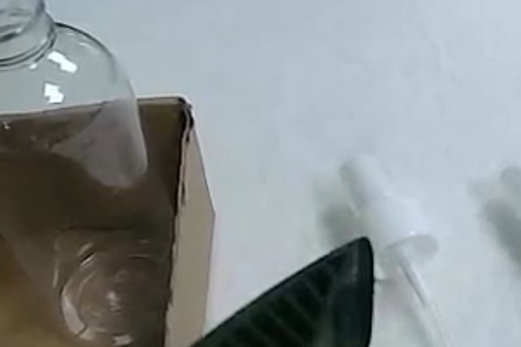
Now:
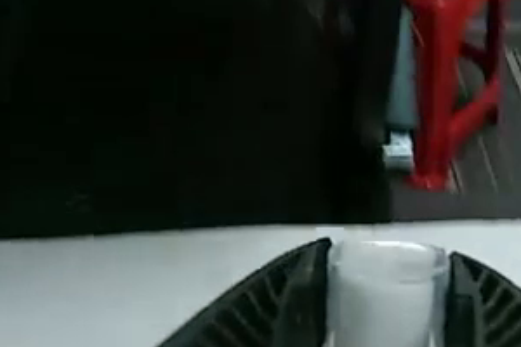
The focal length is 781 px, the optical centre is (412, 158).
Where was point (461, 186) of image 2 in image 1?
hidden
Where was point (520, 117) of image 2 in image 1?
out of view
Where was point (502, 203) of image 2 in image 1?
out of view
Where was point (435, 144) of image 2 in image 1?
hidden
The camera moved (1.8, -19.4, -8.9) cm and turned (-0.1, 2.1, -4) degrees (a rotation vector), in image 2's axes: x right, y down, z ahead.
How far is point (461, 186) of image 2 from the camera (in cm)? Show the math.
Same point in image 1: hidden, so can't triangulate
Estimated depth ≈ 152.7 cm
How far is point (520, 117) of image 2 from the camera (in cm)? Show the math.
Same point in image 1: out of view, so can't triangulate
Estimated depth ≈ 168.6 cm
